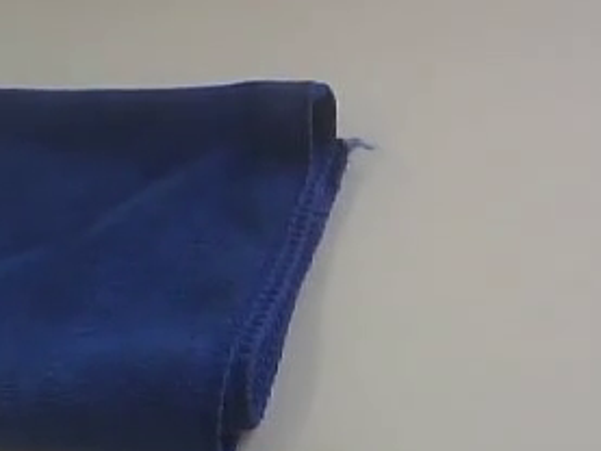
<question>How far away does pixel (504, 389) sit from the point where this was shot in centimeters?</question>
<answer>Approx. 32.0 cm</answer>
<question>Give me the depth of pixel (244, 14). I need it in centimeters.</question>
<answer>Approx. 52.5 cm</answer>
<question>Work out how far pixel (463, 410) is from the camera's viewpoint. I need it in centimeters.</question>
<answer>Approx. 31.5 cm</answer>
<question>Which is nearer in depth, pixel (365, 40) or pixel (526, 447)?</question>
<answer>Pixel (526, 447)</answer>
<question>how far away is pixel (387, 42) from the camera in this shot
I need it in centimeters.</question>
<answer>Approx. 48.8 cm</answer>
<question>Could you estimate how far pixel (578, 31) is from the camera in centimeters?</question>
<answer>Approx. 47.5 cm</answer>
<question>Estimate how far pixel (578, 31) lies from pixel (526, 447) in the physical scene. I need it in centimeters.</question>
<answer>Approx. 23.4 cm</answer>
